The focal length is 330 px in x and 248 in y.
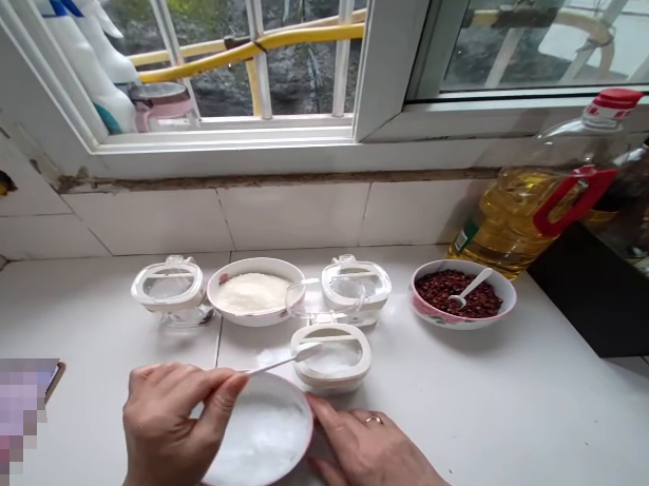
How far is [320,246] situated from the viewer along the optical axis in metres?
0.530

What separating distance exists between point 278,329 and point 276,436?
6.35 inches

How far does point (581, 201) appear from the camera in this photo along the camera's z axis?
37.4cm

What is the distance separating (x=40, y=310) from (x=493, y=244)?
0.631 metres

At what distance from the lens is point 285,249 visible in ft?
1.737

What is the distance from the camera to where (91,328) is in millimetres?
408

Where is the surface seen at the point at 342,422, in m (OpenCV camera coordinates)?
(0.016, 0.198, 0.250)

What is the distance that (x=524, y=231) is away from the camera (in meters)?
0.433

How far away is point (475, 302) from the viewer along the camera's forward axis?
399 millimetres

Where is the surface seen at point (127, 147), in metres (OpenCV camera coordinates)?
(-0.249, -0.158, 0.430)

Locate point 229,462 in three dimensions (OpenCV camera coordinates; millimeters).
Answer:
(-83, 253, 249)

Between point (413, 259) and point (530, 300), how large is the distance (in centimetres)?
17.4

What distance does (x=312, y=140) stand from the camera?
1.449ft

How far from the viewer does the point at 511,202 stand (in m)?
0.409

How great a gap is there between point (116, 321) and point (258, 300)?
21.2 centimetres

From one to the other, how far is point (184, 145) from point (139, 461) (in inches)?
16.86

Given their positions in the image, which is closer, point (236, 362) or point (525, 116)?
point (236, 362)

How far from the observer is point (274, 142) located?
17.05 inches

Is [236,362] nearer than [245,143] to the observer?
Yes

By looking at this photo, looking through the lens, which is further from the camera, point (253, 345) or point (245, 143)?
point (245, 143)

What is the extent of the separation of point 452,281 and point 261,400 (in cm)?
29.5
